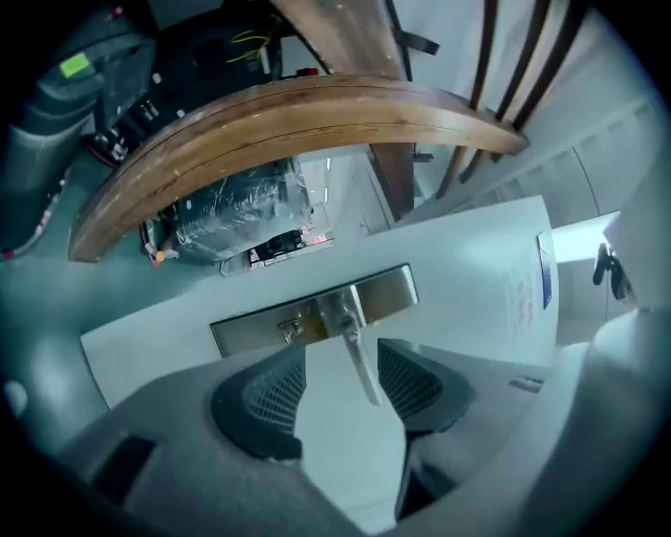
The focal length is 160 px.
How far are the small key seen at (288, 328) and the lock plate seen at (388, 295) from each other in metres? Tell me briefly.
About 0.148 meters apart.
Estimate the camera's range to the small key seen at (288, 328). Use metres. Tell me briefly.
Maybe 0.203 meters.
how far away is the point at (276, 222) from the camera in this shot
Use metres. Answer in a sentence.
It's about 0.913 meters away.
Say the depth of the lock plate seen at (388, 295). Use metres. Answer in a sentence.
I'd say 0.223 meters.
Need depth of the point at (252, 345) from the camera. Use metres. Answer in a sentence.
Its depth is about 0.197 meters.
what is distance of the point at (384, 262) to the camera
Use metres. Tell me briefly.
Close to 0.232 meters.
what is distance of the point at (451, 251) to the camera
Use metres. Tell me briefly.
Around 0.251 meters.
